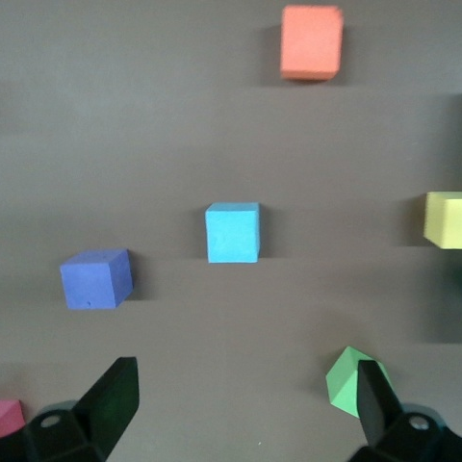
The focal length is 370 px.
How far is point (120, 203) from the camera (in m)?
0.49
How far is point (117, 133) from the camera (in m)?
0.47
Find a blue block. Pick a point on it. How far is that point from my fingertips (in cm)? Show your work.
Where the fingertips would meet: at (251, 368), depth ≈ 16.4 cm
Blue block: at (96, 278), depth ≈ 45.5 cm
Ahead = object depth − fingertip depth = 45.5 − 16.4 = 29.1 cm
Right of the fingertips ≈ -20.9 cm
Down from the fingertips ≈ -0.3 cm
Total distance = √(ahead² + right² + down²) = √(29.1² + (-20.9)² + (-0.3)²) = 35.8 cm
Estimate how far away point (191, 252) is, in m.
0.51
